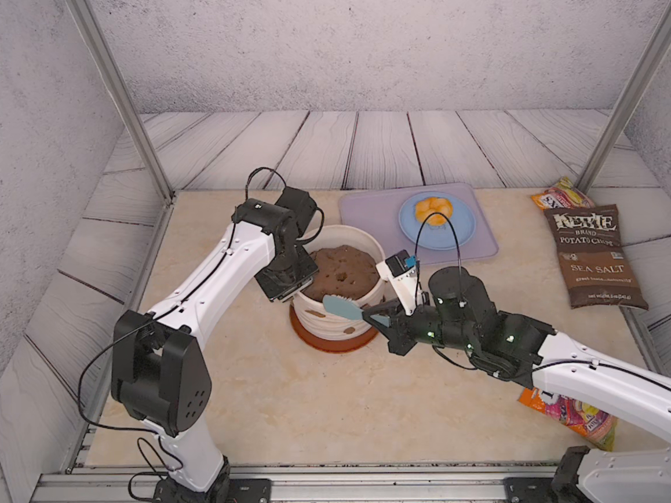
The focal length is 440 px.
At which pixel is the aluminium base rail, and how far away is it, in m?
(324, 499), 0.760 m
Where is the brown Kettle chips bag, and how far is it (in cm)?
(595, 273), 102.8 cm
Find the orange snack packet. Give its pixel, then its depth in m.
(562, 195), 1.173 m
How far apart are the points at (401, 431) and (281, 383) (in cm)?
25.3
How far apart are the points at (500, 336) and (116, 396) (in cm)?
46.4
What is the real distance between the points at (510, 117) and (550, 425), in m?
0.698
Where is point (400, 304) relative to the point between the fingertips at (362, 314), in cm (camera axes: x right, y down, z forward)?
5.5, -3.2, -7.8
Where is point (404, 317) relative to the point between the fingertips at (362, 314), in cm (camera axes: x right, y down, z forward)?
6.1, -1.4, -8.4
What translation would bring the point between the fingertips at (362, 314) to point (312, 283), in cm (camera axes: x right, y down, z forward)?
-8.8, -4.8, 4.4
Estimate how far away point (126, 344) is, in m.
0.462
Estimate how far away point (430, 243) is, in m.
1.096
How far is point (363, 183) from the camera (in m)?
1.257
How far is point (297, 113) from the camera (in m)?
1.082
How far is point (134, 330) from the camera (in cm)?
46.0
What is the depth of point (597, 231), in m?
1.090
